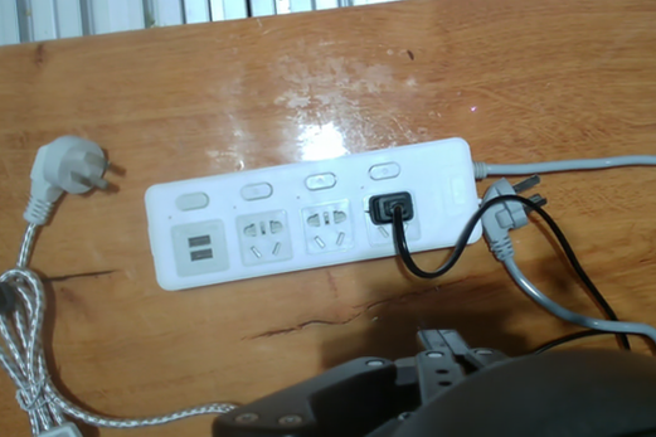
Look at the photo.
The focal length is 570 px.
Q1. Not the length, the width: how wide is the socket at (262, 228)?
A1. approximately 32 mm

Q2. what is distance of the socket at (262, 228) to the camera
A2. approximately 367 mm

